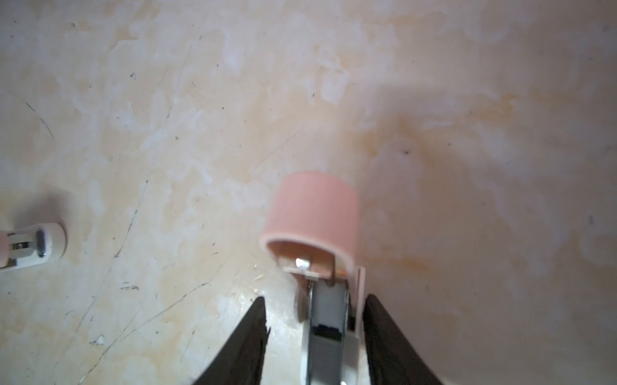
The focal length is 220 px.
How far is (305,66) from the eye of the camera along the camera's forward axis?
0.116m

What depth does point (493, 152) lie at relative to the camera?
0.093 meters

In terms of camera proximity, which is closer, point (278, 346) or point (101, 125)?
point (278, 346)

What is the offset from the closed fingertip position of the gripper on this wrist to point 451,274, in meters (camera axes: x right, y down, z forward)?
(0.062, -0.015, 0.001)

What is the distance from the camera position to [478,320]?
0.303 ft

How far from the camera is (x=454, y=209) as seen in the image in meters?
0.096

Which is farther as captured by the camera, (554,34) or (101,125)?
(101,125)

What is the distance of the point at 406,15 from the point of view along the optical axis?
103 mm

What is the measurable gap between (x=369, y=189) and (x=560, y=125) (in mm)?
79

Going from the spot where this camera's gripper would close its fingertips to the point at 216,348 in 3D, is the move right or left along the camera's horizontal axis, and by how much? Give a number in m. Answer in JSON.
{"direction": "left", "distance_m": 0.055}

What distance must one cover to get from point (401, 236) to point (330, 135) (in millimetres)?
57

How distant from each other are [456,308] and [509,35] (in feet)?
0.371

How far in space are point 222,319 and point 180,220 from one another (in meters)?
0.061

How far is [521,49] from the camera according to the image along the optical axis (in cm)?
9.1

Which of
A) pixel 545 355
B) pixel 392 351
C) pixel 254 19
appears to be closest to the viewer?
pixel 392 351

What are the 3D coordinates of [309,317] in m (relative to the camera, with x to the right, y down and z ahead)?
(-0.001, 0.050, 0.088)

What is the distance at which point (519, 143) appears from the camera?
90 mm

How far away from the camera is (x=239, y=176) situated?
124 mm

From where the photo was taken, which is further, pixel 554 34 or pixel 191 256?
pixel 191 256

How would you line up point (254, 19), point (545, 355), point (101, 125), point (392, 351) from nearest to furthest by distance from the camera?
point (392, 351)
point (545, 355)
point (254, 19)
point (101, 125)

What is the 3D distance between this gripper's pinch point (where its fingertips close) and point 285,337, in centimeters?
3.4

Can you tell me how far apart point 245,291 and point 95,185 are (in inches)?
5.33

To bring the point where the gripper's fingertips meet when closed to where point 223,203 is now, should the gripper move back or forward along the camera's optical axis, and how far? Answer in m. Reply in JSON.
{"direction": "forward", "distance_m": 0.032}

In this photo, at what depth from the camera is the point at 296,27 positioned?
0.386 feet

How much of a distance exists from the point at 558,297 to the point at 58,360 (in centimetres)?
30.7

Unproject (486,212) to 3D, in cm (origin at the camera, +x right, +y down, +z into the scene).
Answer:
(7.5, 1.0, 9.3)

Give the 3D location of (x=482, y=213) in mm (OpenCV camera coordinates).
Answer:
(73, 10, 93)
